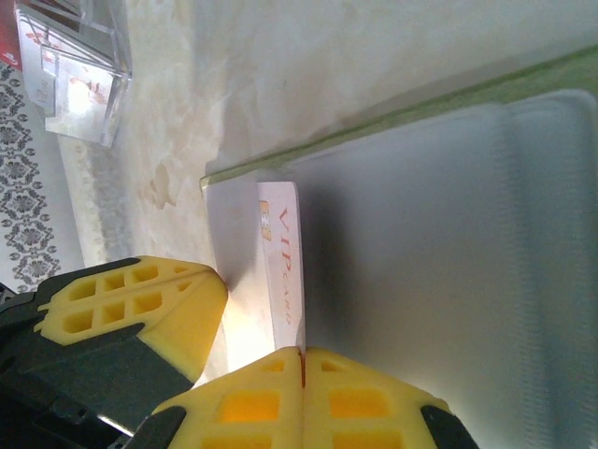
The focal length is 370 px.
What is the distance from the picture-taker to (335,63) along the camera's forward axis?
0.096 metres

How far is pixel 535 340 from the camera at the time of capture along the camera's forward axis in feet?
0.224

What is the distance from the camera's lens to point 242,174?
0.143 metres

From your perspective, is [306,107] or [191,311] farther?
[191,311]

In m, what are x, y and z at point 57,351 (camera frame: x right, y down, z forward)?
(-0.078, 0.040, 0.118)

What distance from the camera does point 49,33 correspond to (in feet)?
0.710

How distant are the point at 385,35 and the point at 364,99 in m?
0.015

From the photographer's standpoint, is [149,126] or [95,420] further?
[149,126]

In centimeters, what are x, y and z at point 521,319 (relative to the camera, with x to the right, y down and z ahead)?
(4.2, 1.7, 6.9)

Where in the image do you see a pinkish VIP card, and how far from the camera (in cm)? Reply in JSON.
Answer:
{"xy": [282, 267], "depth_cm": 9.9}

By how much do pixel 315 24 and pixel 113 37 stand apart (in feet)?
0.646

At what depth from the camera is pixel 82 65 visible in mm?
231

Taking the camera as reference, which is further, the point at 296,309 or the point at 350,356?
the point at 350,356

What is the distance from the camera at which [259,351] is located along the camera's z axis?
0.158 m

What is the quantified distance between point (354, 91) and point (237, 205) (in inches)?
2.79

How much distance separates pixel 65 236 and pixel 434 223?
2.527 feet

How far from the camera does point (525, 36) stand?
0.062 meters

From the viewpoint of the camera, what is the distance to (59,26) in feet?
0.716
